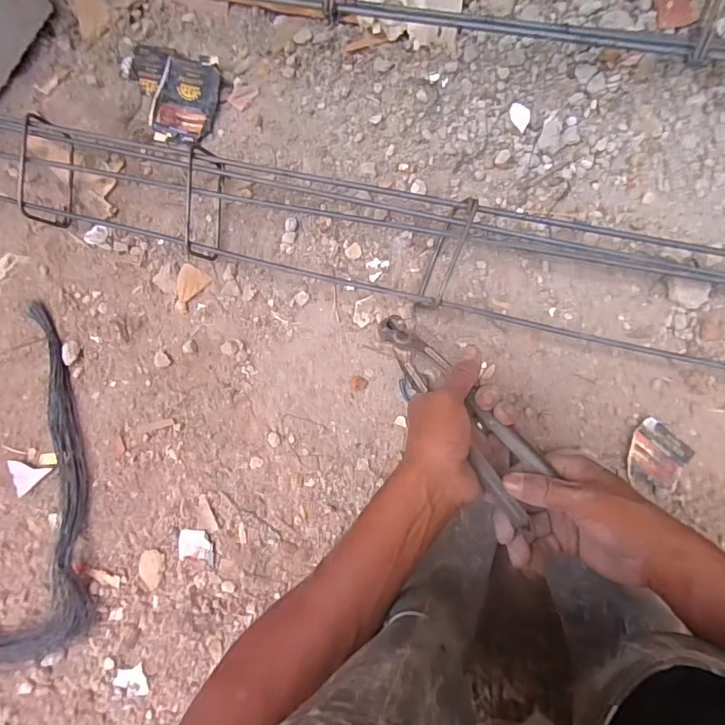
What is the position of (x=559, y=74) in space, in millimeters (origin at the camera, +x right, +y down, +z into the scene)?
(217, -318, 509)

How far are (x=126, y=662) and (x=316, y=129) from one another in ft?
2.231

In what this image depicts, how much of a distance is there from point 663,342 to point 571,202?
0.180m

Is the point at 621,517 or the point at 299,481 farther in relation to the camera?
the point at 299,481

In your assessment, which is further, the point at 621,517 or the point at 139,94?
the point at 139,94

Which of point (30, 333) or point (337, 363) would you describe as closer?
point (337, 363)

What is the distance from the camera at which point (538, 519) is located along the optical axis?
1.262 ft

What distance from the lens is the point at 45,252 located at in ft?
1.943

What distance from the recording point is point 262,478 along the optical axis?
552mm

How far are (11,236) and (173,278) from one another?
23.2cm

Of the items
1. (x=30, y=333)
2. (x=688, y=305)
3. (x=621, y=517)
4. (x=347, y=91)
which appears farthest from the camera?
(x=30, y=333)

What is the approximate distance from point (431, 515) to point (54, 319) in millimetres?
533

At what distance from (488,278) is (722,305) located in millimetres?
237

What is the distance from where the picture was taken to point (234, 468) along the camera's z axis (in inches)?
21.94

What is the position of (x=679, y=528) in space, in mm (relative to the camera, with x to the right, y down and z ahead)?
(219, 115, 319)

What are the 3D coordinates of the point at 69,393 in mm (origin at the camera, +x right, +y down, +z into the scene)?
(-371, 39, 582)

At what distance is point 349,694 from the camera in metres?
0.222

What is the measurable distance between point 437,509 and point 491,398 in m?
0.104

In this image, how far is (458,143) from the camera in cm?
52.3

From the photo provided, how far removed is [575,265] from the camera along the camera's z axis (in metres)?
0.505

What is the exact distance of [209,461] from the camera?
0.560m

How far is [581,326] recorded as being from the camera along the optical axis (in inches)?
19.72

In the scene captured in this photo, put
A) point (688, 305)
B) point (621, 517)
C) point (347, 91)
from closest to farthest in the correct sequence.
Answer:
1. point (621, 517)
2. point (688, 305)
3. point (347, 91)
